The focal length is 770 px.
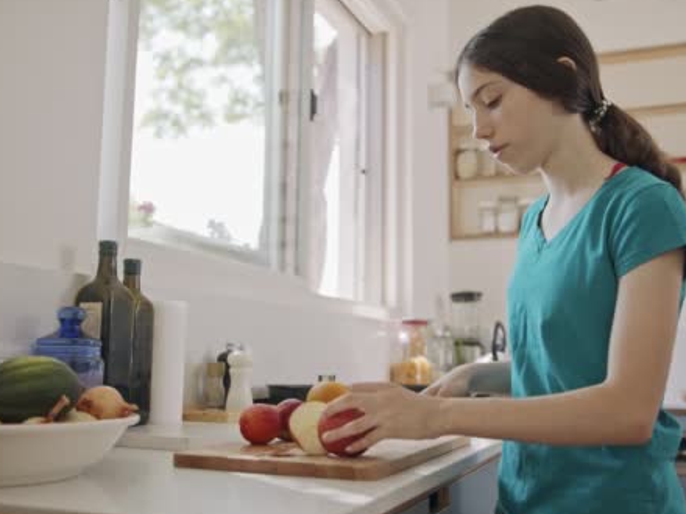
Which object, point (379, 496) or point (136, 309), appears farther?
point (136, 309)

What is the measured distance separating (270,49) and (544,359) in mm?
1594

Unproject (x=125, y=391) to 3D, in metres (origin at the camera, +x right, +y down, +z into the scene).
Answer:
(-0.38, 0.24, 1.36)

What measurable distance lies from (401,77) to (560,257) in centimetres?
231

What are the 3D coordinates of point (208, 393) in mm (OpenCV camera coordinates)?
(-305, 309, 1758)

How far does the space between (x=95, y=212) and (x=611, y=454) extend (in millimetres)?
981

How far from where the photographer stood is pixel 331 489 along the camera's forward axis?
86cm

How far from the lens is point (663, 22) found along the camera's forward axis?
3.57m

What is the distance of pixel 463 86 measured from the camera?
1254 millimetres

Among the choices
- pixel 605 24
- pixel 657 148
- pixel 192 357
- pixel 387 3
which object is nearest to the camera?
pixel 657 148

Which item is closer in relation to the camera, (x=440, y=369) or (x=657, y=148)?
(x=657, y=148)

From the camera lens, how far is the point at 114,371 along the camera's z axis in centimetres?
133

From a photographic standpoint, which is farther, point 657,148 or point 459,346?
point 459,346

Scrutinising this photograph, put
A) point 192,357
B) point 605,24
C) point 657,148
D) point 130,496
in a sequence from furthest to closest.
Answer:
point 605,24 > point 192,357 > point 657,148 > point 130,496

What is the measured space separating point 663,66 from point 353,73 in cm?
151

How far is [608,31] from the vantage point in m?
3.67

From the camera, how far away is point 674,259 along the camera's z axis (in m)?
0.95

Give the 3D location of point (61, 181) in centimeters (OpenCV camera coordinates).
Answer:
(-49, -13, 135)

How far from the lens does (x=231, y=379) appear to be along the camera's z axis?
1.72 meters

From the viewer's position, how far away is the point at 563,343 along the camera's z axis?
3.51 feet

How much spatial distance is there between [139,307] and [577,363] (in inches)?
29.7

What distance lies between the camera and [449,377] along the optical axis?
1.43 metres

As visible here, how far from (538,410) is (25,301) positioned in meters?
0.81
